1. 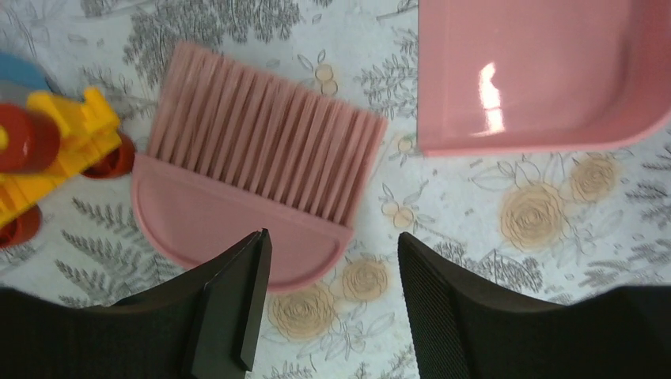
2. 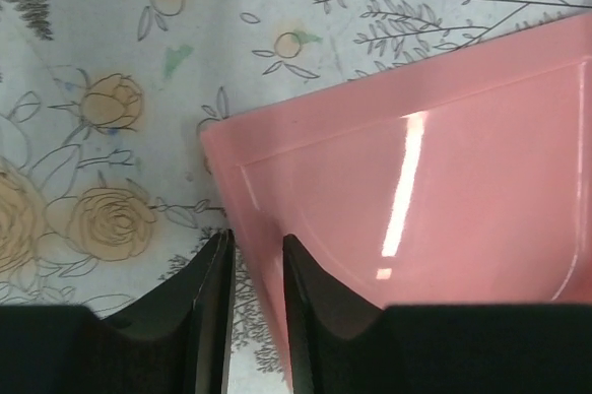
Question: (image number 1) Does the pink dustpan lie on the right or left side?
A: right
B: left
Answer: A

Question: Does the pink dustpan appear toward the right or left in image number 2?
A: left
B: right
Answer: B

